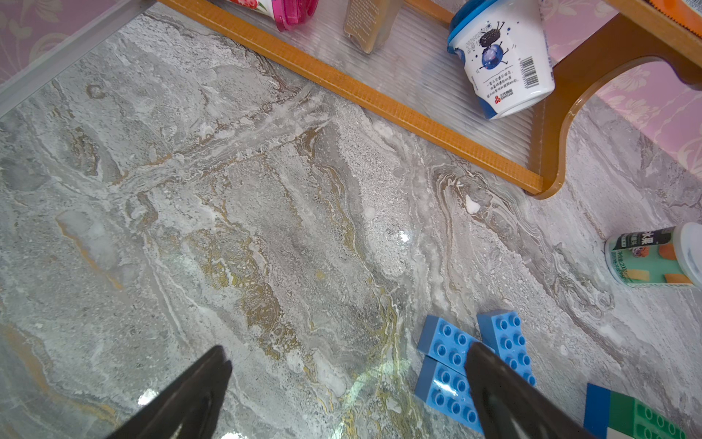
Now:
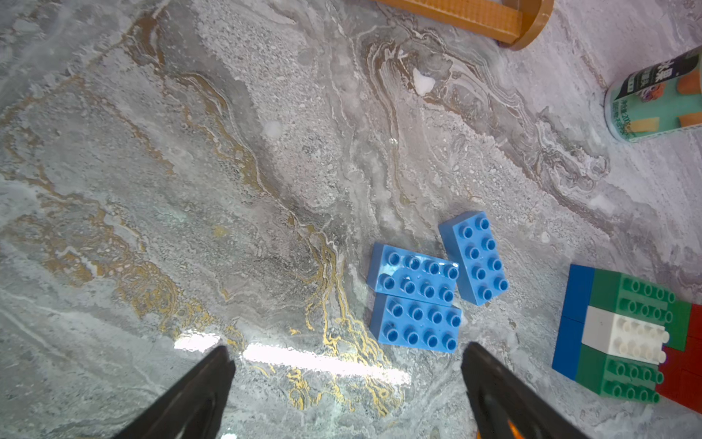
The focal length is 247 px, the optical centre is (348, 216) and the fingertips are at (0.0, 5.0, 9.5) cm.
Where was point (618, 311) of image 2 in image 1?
[636, 436]
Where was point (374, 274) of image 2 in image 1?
[427, 341]
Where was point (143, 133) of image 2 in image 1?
[290, 195]
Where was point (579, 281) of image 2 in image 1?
[597, 401]
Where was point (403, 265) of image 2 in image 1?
[453, 338]
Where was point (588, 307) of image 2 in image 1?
[607, 429]
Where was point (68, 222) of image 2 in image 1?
[226, 241]
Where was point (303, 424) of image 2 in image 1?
out of view
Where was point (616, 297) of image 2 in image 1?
[632, 422]
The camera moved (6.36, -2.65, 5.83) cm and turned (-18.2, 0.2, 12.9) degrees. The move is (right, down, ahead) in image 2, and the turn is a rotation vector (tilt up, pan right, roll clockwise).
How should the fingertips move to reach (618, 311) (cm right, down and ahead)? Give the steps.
Match in image 1: (636, 436)
Lens distortion: small, but non-square pixels can throw off triangulation
Depth by eye ≈ 20.2 cm
Right of the camera ≈ 22.3 cm
Down from the camera ≈ 7.4 cm
From the fingertips = (right, down, depth) - fingertips = (22.3, 7.4, 20.2) - (0.0, 5.0, 9.5) = (22.3, 2.4, 10.7) cm
Between the fingers? no
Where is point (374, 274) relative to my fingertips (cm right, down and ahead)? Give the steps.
Match in image 1: (427, 341)
Lens distortion: small
Without the rotation = (427, 341) rotated by (18.2, -0.2, -12.9) degrees = (434, 236)
Disparity in x = 434 - 374 = 60 px
Pixels from centre = 434 - 348 = 86 px
Depth = (focal length × move right - pixels from centre × move ahead) / disparity = (247 × 6.36 - 86 × 5.83) / 60 = (1570.92 - 501.38) / 60 = 1069.54 / 60 = 17.8 cm
Right of the camera ≈ 1.9 cm
Down from the camera ≈ 4.0 cm
From the fingertips = (right, down, depth) - fingertips = (1.9, 4.0, 17.8) - (0.0, 5.0, 9.5) = (1.9, -1.0, 8.3) cm
Between the fingers? no
